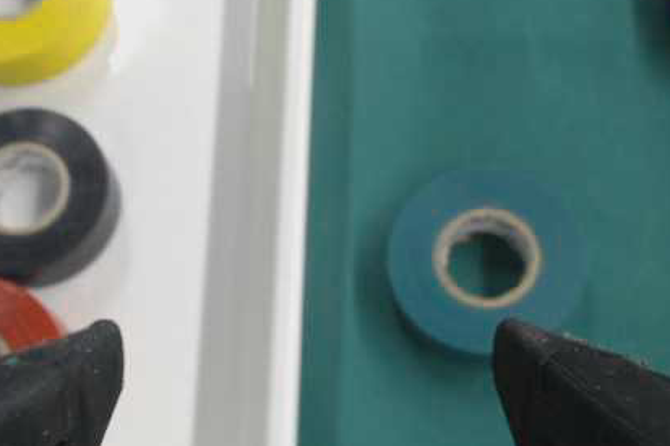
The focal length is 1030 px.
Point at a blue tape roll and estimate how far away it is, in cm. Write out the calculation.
Location: (458, 206)
Edges: (395, 294), (572, 220)
Span in the image = √((572 − 395)² + (294 − 220)²) = 192 px
True span ≈ 6.9 cm
Distance from the camera = focal length × true span / span in the image = 1030 × 6.9 / 192 = 37.0 cm
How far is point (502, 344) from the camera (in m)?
0.158
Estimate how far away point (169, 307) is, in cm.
39.1
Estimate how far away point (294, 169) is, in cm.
36.0
